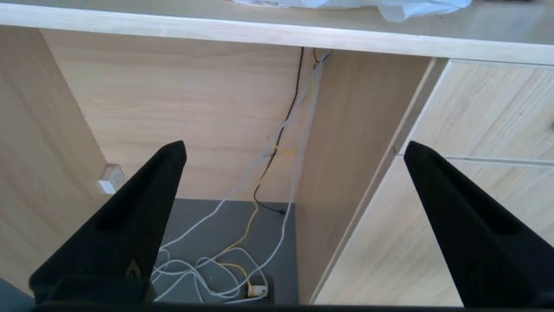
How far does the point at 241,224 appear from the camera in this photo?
1.242m

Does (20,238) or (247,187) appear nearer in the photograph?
(20,238)

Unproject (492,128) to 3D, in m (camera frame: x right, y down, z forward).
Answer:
(0.265, -0.045, 0.355)

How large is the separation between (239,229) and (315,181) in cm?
50.1

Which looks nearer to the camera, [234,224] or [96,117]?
[96,117]

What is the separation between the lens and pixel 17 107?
71.5 centimetres

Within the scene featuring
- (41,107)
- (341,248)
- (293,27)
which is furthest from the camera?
(41,107)

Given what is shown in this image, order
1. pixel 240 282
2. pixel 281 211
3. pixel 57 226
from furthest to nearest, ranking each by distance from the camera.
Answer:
1. pixel 281 211
2. pixel 240 282
3. pixel 57 226

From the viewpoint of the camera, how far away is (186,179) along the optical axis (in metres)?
1.211

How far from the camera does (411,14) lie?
0.968ft

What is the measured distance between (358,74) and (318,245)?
47.5cm

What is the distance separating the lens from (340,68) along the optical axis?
65.4 cm

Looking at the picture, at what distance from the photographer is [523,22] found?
1.019 ft

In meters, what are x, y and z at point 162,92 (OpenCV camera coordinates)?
(-0.357, -0.226, 0.896)

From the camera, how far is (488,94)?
323mm

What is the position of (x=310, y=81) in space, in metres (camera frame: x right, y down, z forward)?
(0.097, -0.245, 0.842)

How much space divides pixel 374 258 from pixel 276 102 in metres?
0.539

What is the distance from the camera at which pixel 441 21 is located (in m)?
0.303

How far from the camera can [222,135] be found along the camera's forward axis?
1.024 meters

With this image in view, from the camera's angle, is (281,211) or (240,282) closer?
(240,282)

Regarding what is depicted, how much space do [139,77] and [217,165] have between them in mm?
429

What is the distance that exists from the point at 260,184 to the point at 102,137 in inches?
24.35

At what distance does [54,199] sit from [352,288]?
0.905 metres
